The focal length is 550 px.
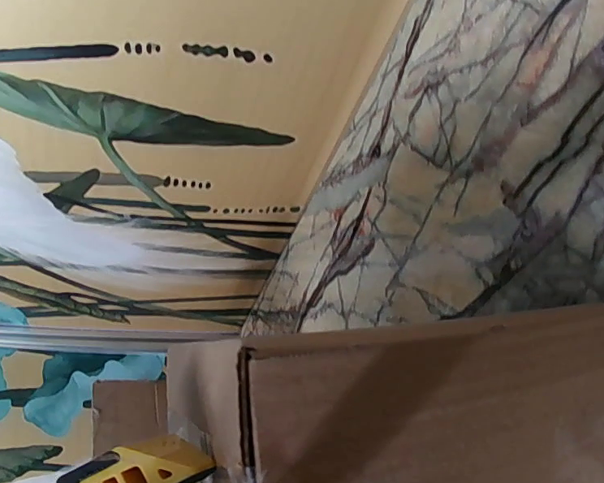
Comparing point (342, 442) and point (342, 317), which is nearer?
point (342, 442)

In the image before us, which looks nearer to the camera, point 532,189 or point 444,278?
point 532,189

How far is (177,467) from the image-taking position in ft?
0.638

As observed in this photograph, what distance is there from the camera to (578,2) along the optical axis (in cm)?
23.1

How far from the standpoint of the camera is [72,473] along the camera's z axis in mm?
205

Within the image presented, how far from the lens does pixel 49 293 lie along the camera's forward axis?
778 mm

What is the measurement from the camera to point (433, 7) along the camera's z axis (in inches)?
14.54

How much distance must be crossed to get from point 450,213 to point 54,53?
356mm

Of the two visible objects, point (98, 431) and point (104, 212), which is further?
point (104, 212)

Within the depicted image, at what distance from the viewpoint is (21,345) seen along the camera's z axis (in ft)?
2.826

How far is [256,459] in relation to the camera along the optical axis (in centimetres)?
13.7

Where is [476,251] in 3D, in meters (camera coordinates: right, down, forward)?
(0.107, 0.006, 0.322)

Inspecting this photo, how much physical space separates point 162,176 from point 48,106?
15.8 cm

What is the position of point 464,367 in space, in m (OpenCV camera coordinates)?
(0.052, 0.040, 0.164)

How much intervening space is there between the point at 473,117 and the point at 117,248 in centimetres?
52.3

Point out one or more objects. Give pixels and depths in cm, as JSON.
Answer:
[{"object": "box", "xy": [437, 441], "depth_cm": 15.5}]

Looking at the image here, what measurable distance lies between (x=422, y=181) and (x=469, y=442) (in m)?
0.254

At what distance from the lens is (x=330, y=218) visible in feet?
1.803
